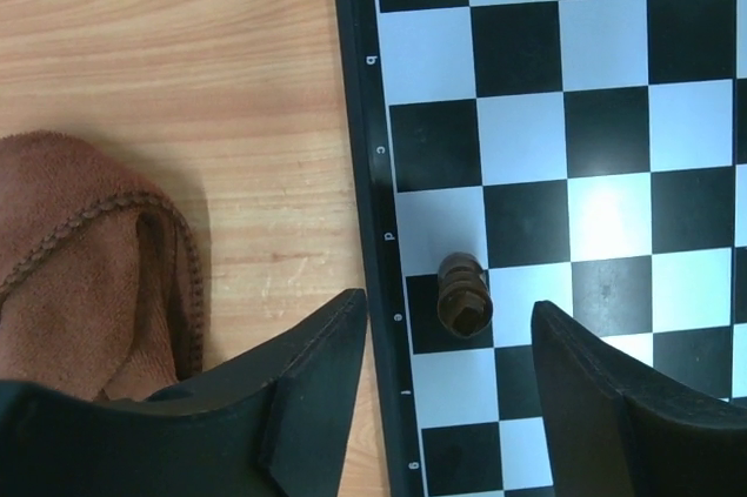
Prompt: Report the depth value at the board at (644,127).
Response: About 18.6 centimetres.

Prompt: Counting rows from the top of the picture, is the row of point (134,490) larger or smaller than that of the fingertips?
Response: Larger.

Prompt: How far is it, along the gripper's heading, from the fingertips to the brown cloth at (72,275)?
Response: About 1.5 centimetres.

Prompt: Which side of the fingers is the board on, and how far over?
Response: Right 7.1 centimetres.

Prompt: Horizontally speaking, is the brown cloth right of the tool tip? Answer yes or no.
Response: No.

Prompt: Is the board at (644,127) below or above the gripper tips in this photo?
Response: Above.

